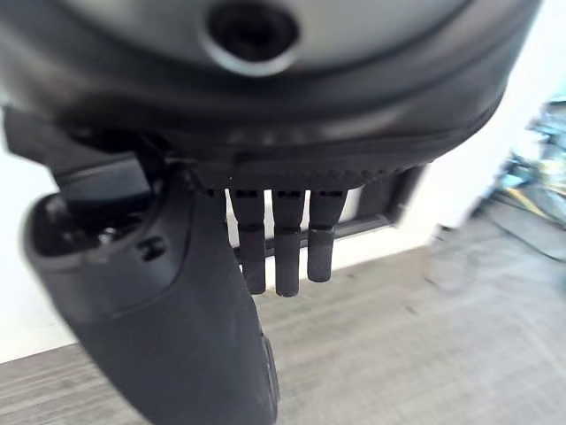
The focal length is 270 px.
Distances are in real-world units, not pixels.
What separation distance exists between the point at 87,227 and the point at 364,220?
758 millimetres

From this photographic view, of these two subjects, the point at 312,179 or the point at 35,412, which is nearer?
the point at 312,179

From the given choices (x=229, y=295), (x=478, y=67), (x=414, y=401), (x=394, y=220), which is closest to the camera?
(x=478, y=67)

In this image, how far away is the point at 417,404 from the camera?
1.661 ft

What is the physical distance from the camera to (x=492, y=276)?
0.715 metres

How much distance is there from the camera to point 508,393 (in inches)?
19.94

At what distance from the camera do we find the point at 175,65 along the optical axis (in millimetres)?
48

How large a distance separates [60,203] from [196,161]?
2.9 centimetres

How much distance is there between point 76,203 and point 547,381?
0.793 meters

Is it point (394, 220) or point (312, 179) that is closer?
point (312, 179)

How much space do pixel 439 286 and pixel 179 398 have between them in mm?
762

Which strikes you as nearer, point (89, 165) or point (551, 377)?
point (89, 165)

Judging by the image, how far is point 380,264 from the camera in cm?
73.0

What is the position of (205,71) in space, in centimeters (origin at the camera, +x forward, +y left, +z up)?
(4.9, 1.4, 2.7)

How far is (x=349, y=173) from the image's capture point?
0.073 metres

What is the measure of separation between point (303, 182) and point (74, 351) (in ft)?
2.555

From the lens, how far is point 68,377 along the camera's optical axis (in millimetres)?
573

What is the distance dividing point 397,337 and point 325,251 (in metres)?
0.557

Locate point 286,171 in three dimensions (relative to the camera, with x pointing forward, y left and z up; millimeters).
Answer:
(71, -1, 14)

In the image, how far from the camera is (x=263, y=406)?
0.300 ft

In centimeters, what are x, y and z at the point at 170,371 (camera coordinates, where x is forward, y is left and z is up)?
(6.8, 2.8, -3.8)

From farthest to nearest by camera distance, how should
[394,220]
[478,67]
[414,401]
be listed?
[394,220] > [414,401] > [478,67]

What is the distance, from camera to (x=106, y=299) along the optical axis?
5.4 centimetres
